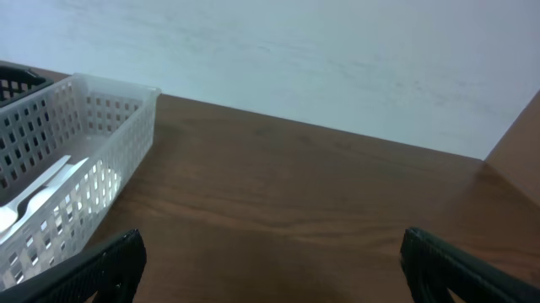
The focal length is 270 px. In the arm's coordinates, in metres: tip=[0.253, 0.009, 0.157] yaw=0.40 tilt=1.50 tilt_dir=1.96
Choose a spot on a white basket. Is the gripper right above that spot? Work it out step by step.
White basket: at (87, 118)
Spot straight below the gripper: below the image
Error right in the image ≈ -0.253 m
Error up in the image ≈ 0.307 m
Image right, in the arm's axes = (cos(yaw), sin(yaw)) = (cos(0.40), sin(0.40)) = (0.921, 0.389)
Image up, in the arm's axes = (-sin(yaw), cos(yaw)) = (-0.389, 0.921)
Move = error right * image right + error up * image up = -0.253 * (0.921, 0.389) + 0.307 * (-0.389, 0.921) = (-0.352, 0.184) m
Goal = tip + move = (0.253, 0.009) + (-0.352, 0.184) = (-0.099, 0.193) m
Length of the move = sqrt((-0.352)^2 + 0.184^2) = 0.397 m
Lined up (within 0.02 m)? 0.397 >= 0.02, so no
